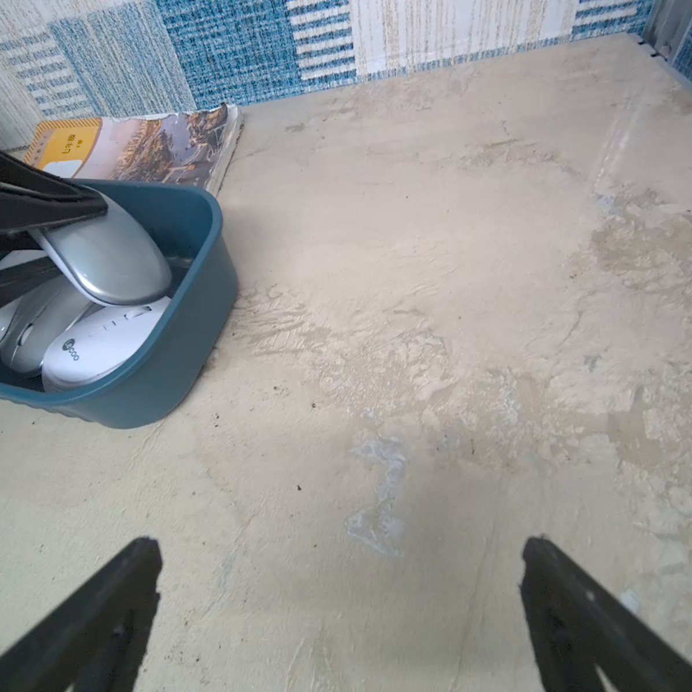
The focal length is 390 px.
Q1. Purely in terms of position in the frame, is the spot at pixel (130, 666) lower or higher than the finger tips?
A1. lower

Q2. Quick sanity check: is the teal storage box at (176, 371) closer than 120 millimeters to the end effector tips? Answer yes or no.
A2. no

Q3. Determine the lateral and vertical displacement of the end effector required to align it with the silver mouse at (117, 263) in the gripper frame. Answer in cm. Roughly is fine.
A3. 14 centimeters left, 2 centimeters up

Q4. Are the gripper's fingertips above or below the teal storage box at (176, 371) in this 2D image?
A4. below

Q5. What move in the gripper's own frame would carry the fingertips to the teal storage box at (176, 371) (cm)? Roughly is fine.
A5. 10 centimeters left, 4 centimeters down, 15 centimeters forward

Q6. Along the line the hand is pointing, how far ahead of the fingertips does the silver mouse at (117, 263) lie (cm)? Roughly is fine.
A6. about 17 centimeters

